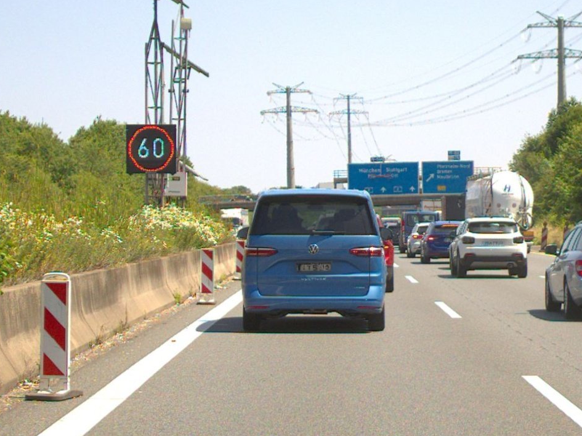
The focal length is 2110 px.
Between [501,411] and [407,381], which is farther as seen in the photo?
[407,381]

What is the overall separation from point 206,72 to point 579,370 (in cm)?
3320

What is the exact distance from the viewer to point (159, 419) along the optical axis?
1566 cm

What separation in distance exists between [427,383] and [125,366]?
3.55m

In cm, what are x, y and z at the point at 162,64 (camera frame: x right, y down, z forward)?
(-289, -345, 4783)

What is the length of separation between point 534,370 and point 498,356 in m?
2.20

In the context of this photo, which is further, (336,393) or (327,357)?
(327,357)

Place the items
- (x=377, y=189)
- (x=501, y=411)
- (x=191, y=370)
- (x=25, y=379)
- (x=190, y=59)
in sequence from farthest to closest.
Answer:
(x=190, y=59) > (x=377, y=189) > (x=191, y=370) > (x=25, y=379) > (x=501, y=411)

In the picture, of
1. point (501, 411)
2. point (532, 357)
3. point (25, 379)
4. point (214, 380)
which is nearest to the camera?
point (501, 411)

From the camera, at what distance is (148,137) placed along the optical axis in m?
47.7

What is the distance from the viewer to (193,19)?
52.8 metres

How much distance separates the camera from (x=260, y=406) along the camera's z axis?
54.8ft

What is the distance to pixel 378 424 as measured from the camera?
50.4 ft

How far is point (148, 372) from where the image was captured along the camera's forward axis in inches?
796

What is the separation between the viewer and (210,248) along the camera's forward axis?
4359 cm

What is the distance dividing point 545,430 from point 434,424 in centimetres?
92

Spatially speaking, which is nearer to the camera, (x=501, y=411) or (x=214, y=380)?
(x=501, y=411)

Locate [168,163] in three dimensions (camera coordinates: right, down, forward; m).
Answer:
(-2.76, -1.23, 47.72)

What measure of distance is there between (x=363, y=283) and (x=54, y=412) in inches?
446

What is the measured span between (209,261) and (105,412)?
86.5ft

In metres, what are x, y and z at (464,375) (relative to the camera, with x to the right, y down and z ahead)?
(1.65, 1.49, 20.05)

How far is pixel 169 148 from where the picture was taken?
47691 millimetres

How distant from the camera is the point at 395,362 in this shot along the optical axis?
70.5 feet
